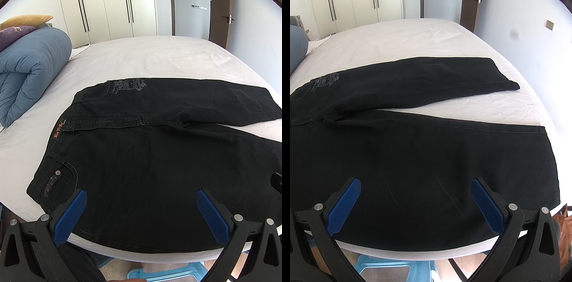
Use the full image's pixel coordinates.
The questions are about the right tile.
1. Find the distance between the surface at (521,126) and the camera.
9.6 in
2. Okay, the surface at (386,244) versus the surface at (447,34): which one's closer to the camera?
the surface at (386,244)
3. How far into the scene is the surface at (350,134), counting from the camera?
8.7 in
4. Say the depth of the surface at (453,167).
7.8 in
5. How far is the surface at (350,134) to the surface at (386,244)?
8.0 in
